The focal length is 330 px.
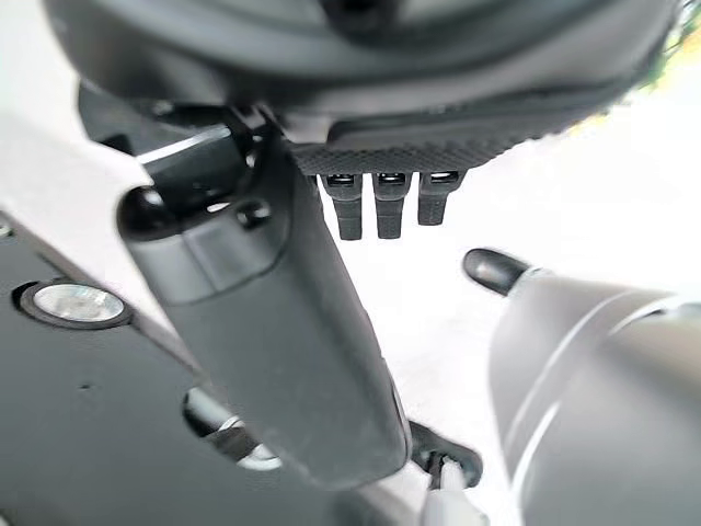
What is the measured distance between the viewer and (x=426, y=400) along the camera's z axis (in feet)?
1.857

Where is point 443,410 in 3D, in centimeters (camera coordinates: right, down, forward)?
(16.0, 23.6, 55.9)

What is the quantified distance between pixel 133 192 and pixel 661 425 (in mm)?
191

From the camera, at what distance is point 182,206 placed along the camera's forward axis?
0.061 metres

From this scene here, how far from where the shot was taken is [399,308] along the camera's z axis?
1.893 feet

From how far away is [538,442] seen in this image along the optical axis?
161 millimetres

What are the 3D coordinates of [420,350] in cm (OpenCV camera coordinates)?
(12.3, 13.5, 56.8)

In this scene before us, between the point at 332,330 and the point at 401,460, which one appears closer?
the point at 332,330

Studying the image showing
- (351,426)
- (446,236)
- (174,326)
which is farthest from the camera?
(446,236)

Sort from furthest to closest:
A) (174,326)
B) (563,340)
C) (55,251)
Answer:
(55,251), (563,340), (174,326)

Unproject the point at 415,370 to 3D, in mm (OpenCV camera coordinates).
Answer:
(116, 172, 570)

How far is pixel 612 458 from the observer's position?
0.131 metres

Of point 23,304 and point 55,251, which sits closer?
point 23,304

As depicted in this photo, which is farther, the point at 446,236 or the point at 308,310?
the point at 446,236

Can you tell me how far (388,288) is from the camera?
22.93 inches

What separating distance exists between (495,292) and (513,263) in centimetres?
5.2

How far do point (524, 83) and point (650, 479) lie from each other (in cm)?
14.9

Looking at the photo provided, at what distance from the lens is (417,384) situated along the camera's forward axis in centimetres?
57.0

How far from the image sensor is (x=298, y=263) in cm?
6.0

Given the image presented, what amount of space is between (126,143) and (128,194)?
0.012m

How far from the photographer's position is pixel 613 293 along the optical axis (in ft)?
0.543

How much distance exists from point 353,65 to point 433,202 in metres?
0.127

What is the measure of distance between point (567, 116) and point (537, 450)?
165mm
